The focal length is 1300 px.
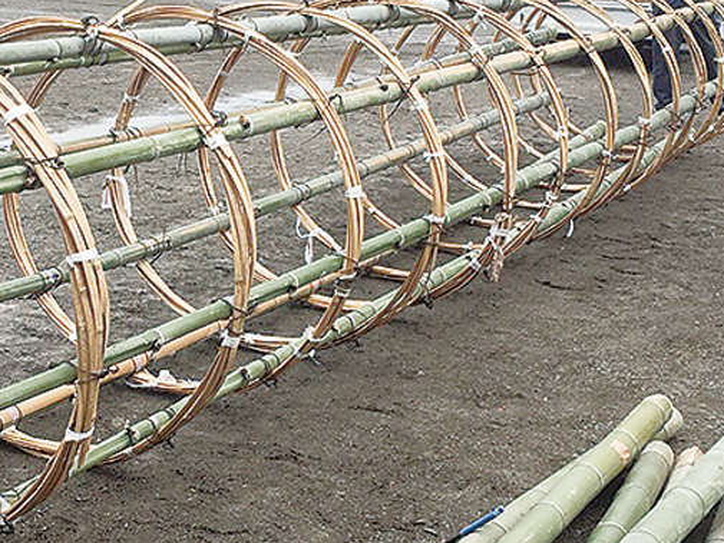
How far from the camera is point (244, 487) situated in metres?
3.69

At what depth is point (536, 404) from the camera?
4477 millimetres

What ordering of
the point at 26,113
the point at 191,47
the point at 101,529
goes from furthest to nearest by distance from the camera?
the point at 191,47
the point at 101,529
the point at 26,113

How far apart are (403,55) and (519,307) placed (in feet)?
22.1

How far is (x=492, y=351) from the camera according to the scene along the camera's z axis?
4941 millimetres

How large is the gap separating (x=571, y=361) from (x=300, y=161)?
10.3 ft

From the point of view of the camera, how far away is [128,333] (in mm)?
4772

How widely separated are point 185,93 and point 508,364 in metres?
1.94

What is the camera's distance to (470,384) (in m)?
4.60

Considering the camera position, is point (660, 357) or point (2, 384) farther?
point (660, 357)

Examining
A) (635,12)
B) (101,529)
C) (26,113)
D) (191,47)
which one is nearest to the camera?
(26,113)

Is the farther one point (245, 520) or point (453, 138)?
point (453, 138)

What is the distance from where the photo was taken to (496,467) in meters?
3.96

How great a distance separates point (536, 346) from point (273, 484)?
5.32 feet

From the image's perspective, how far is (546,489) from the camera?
11.3 feet

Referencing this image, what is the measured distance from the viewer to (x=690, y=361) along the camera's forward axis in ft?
16.2

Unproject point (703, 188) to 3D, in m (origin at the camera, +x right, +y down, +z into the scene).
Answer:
(1.95, -0.48, 7.83)

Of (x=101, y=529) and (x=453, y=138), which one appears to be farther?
(x=453, y=138)

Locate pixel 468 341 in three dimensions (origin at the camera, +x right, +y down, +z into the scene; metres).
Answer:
(0.39, 0.27, 5.03)

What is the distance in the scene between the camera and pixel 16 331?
15.4ft

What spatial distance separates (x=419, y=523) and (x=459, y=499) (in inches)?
8.0

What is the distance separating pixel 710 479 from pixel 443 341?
1.75 m

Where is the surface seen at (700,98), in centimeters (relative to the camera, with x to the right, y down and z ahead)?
(175, -91, 709)
